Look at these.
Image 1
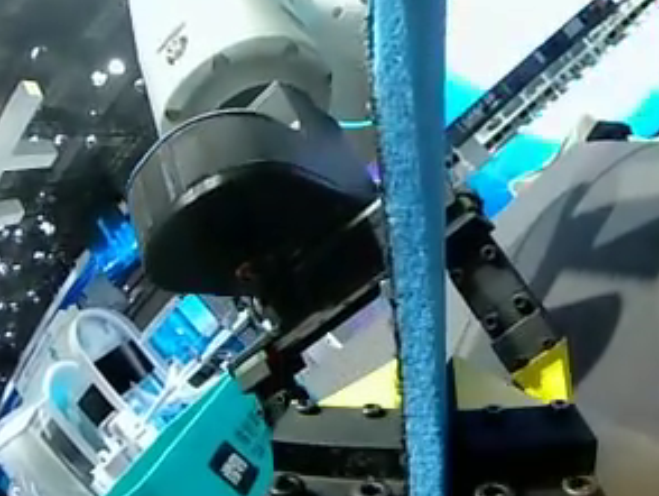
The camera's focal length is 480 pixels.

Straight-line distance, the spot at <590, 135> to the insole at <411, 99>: 172 cm.
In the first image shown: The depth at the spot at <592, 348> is 29 cm.
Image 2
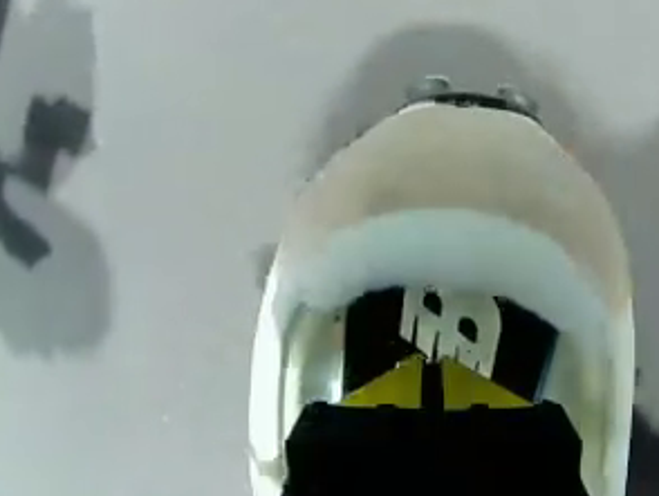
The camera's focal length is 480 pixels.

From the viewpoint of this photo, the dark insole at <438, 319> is 12 cm away.
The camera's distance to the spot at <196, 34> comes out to 18 cm.
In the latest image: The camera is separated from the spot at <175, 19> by 18 cm.
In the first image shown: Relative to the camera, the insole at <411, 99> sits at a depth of 5 cm.
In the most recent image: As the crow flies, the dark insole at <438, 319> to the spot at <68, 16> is 23 cm.
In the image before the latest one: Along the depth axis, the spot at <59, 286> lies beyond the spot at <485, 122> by 473 cm.
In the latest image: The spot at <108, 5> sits 19 cm from the camera.
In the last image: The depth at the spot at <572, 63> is 15 cm.
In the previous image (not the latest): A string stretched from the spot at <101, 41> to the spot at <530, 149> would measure 539 cm.
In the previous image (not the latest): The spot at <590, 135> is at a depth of 147 cm.
